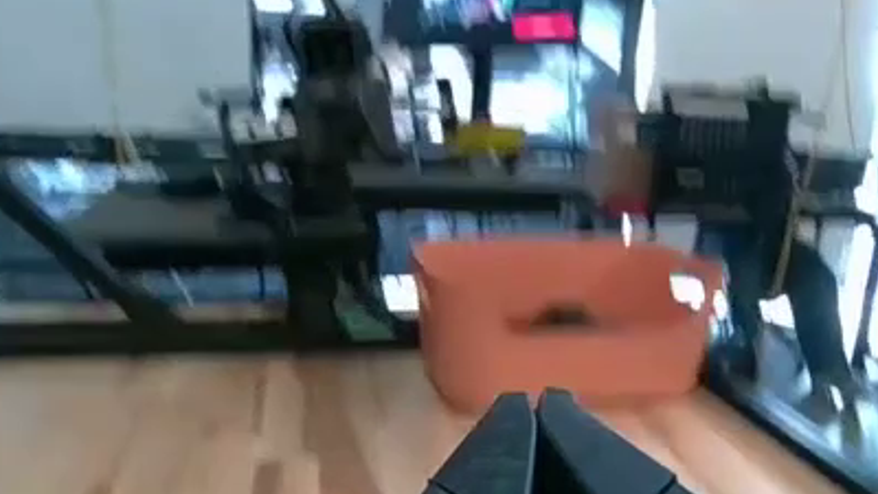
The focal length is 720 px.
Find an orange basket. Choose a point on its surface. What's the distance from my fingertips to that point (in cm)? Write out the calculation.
Where the fingertips would meet: pixel (541, 420), depth ≈ 10.9 cm
Orange basket: pixel (626, 356), depth ≈ 61.2 cm
Ahead = object depth − fingertip depth = 61.2 − 10.9 = 50.3 cm
Right of the fingertips ≈ 12.2 cm
Down from the fingertips ≈ 3.1 cm
Distance = √(ahead² + right² + down²) = √(50.3² + 12.2² + 3.1²) = 51.9 cm
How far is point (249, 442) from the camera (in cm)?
53.9
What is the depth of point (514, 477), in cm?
7.5
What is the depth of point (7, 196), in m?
0.629
